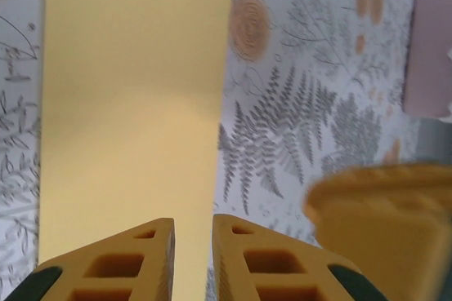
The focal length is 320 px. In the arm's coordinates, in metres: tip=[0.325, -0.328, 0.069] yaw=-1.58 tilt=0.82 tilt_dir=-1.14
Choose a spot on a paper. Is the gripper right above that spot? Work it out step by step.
Paper: at (134, 95)
Where the gripper would land: (97, 183)
Error right in the image ≈ 0.020 m
Error up in the image ≈ 0.036 m
Image right, in the arm's axes = (cos(yaw), sin(yaw)) = (cos(-1.58), sin(-1.58)) = (-0.009, -1.000)
Image up, in the arm's axes = (-sin(yaw), cos(yaw)) = (1.000, -0.009)
Move = error right * image right + error up * image up = 0.020 * (-0.009, -1.000) + 0.036 * (1.000, -0.009) = (0.036, -0.020) m
Goal = tip + move = (0.325, -0.328) + (0.036, -0.020) = (0.361, -0.348) m
Length of the move = sqrt(0.036^2 + (-0.020)^2) = 0.041 m
Lined up (within 0.02 m)? 0.041 >= 0.02, so no
